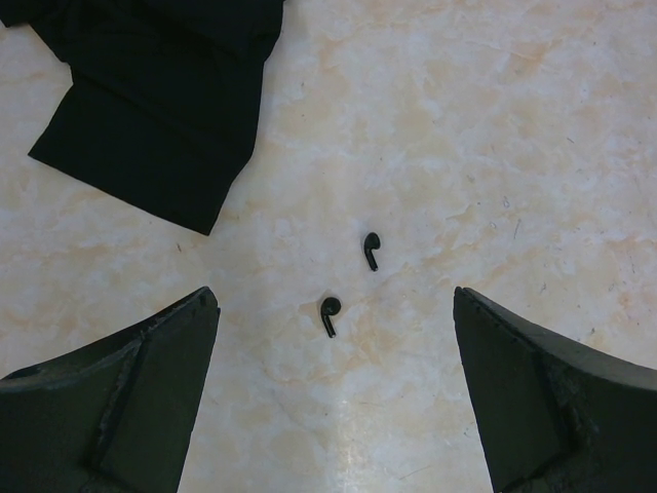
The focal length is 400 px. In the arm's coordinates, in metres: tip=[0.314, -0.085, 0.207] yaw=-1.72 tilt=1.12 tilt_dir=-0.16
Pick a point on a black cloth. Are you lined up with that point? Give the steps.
Black cloth: at (154, 125)
Where the gripper would land if it went straight down: (334, 327)
Gap right in the picture ~ -0.157 m
Gap up in the picture ~ 0.170 m
Picture right, in the arm's axes = (cos(yaw), sin(yaw)) = (cos(-1.72), sin(-1.72)) = (-0.149, -0.989)
Picture up, in the arm's axes = (-sin(yaw), cos(yaw)) = (0.989, -0.149)
Move = gap right * picture right + gap up * picture up = -0.157 * (-0.149, -0.989) + 0.170 * (0.989, -0.149) = (0.192, 0.130) m
Target = tip + move = (0.314, -0.085) + (0.192, 0.130) = (0.506, 0.045) m
Length of the move = sqrt(0.192**2 + 0.130**2) = 0.232 m
Lined up (within 0.02 m)? 0.232 >= 0.02, so no
